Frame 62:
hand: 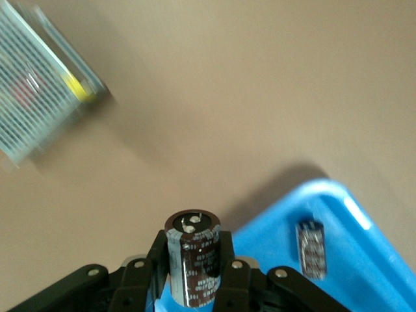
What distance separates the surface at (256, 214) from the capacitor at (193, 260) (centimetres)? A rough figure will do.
18 cm
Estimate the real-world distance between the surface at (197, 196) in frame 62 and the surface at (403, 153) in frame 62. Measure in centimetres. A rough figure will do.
23 cm
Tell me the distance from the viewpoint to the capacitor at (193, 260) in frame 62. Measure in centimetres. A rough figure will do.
13 cm
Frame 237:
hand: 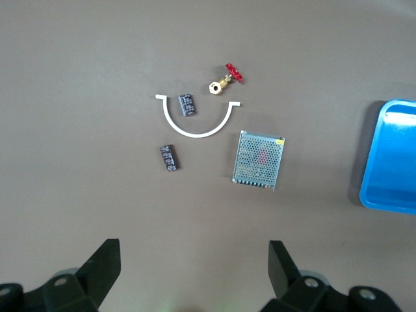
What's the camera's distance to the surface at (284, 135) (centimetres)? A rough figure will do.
62 cm
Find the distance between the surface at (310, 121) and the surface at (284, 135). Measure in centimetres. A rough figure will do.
7 cm
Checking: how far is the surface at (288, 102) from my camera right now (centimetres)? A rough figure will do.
60 cm
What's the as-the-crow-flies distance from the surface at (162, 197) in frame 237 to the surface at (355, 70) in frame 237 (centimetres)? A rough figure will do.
56 cm
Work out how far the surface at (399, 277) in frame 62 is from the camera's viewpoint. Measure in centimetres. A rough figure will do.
28 cm
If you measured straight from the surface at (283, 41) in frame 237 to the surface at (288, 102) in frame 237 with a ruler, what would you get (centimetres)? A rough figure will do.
14 cm
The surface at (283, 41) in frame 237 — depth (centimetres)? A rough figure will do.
58 cm
